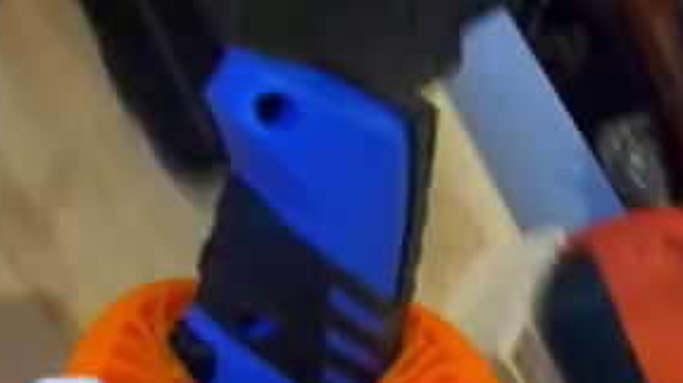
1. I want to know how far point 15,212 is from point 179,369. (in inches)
5.5 inches
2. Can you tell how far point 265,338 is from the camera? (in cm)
17.1 centimetres
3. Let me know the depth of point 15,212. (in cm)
27.9 centimetres
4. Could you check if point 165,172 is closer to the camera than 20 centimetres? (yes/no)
no
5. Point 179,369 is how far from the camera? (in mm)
166 millimetres
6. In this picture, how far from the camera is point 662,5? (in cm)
140.7 centimetres
